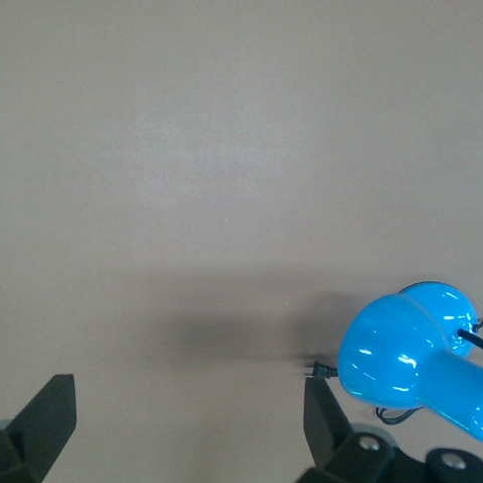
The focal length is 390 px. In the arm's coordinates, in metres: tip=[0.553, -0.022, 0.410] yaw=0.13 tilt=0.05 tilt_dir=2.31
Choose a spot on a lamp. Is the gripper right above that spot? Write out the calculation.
Lamp: at (424, 360)
Spot straight below the gripper: (217, 263)
Gap right in the picture ≈ 0.187 m
Gap up in the picture ≈ -0.057 m
Picture right, in the arm's axes = (cos(yaw), sin(yaw)) = (cos(0.13), sin(0.13)) = (0.992, 0.130)
Picture up, in the arm's axes = (-sin(yaw), cos(yaw)) = (-0.130, 0.992)
Move = gap right × picture right + gap up × picture up = 0.187 × (0.992, 0.130) + (-0.057) × (-0.130, 0.992) = (0.193, -0.032) m
New position = tip + move = (0.553, -0.022) + (0.193, -0.032) = (0.746, -0.054) m
Length of the move = √(0.193² + (-0.032)²) = 0.196 m
Lined up (within 0.02 m)? 0.196 ≥ 0.02, so no
